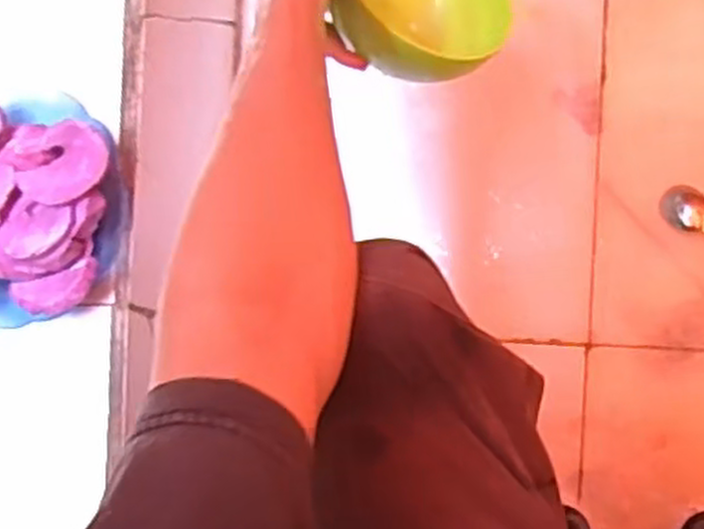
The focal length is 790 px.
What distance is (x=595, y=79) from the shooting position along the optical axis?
0.788 metres

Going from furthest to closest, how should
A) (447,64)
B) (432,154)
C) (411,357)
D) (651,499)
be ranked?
(432,154) > (651,499) > (447,64) > (411,357)

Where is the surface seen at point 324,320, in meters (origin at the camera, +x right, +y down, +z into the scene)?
(-0.010, 0.024, 0.330)

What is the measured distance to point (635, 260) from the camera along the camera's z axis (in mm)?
750

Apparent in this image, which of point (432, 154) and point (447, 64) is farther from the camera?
point (432, 154)

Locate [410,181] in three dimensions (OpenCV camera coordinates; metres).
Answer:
(0.061, -0.079, 0.789)

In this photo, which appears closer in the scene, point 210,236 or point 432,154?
point 210,236

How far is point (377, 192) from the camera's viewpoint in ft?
2.557

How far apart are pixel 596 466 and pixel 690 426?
0.100m

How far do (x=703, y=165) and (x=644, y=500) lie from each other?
13.13 inches

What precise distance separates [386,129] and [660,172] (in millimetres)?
273

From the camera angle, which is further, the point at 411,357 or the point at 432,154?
the point at 432,154

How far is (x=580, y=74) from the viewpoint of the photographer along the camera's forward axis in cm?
79.2

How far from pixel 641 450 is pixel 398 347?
1.532 feet

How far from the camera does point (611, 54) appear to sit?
31.05 inches

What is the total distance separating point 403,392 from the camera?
0.368 metres

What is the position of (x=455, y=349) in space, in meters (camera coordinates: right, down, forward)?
(0.051, 0.042, 0.380)

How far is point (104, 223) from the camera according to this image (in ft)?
2.113

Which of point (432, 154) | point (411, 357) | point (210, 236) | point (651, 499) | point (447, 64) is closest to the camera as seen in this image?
point (210, 236)

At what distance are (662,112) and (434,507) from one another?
0.545m

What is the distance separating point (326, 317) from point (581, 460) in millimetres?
493

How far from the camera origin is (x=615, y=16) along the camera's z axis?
0.797 m

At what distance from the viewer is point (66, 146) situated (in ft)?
2.105
